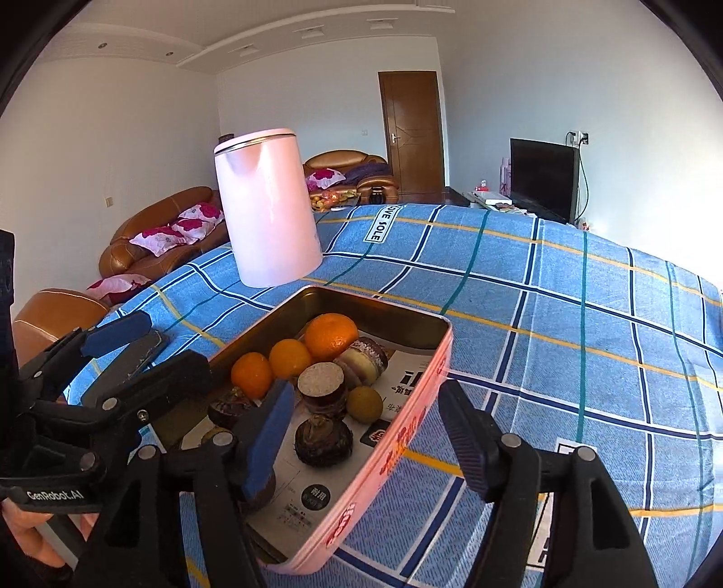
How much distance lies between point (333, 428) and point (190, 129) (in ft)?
14.408

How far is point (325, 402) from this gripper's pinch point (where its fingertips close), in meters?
0.063

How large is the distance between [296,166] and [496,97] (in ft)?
8.699

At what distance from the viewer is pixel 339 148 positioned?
3607 millimetres

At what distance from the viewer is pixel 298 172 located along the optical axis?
341 millimetres

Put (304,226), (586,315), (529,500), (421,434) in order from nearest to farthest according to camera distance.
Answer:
(529,500), (421,434), (586,315), (304,226)

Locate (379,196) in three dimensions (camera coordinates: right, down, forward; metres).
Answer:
(0.171, -1.350, 3.082)

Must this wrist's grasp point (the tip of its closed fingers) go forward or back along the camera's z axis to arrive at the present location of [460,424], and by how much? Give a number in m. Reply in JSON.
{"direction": "back", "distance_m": 0.040}

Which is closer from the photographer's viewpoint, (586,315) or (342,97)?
(586,315)

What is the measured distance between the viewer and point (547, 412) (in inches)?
6.59

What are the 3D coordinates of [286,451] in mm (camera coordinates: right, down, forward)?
(-55, 98, 172)

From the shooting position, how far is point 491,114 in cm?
201.1

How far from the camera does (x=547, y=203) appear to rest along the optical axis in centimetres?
134.2

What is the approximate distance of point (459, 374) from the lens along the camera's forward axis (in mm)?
215

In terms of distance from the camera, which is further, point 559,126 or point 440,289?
point 559,126

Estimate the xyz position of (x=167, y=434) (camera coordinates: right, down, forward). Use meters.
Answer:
(-0.156, 0.098, 0.163)

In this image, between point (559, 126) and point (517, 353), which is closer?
point (517, 353)

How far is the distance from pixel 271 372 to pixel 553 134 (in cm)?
207.3

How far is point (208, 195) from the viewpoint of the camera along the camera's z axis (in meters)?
2.829

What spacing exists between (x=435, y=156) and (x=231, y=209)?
4.319 meters

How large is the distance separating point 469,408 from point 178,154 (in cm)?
413.7

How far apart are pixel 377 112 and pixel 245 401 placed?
4.348 m

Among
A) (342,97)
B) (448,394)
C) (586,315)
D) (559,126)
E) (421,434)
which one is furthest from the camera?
(342,97)

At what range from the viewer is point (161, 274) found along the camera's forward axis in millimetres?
1516

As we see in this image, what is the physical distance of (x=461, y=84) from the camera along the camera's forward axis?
2.420 m

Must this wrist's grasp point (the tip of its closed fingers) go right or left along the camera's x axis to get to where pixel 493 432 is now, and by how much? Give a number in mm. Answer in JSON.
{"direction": "right", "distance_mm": 41}

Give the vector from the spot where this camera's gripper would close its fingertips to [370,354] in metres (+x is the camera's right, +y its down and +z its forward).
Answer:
(0.003, -0.005, 0.074)
